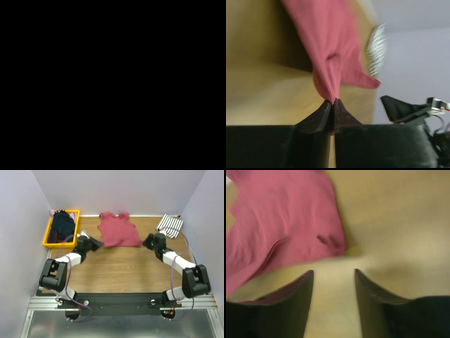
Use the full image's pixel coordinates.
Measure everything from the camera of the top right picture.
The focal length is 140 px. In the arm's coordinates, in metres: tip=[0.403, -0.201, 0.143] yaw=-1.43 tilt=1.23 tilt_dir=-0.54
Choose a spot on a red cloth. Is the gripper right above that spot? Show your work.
Red cloth: pixel (327, 42)
Where the gripper would land: (264, 94)
Gap right in the picture ≈ 0.139 m
Gap up in the picture ≈ 0.105 m
Picture right, in the arm's axes = (cos(yaw), sin(yaw)) = (cos(-1.43), sin(-1.43)) = (0.140, -0.990)
Picture up, in the arm's axes = (-sin(yaw), cos(yaw)) = (0.990, 0.140)
Move = gap right × picture right + gap up × picture up = 0.139 × (0.140, -0.990) + 0.105 × (0.990, 0.140) = (0.123, -0.123) m
Goal = tip + move = (0.403, -0.201) + (0.123, -0.123) = (0.526, -0.324) m
Length of the move = √(0.123² + (-0.123)²) = 0.174 m
Lined up (within 0.02 m)? 0.174 ≥ 0.02, so no
